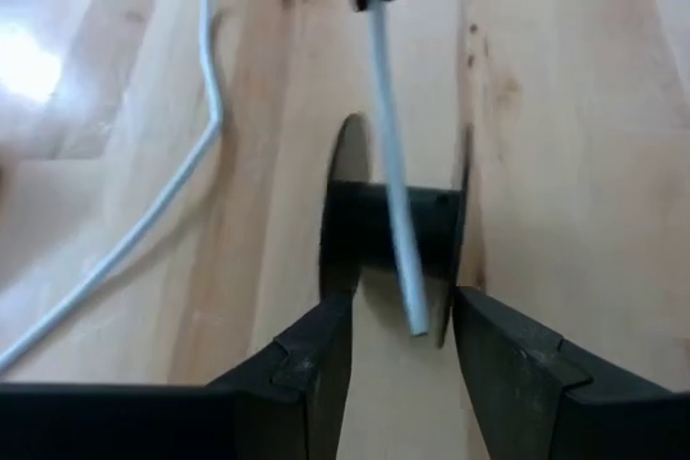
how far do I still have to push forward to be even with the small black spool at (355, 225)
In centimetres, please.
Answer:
~2.8 centimetres.
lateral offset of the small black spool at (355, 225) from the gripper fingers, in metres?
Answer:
Left: 0.012 metres.
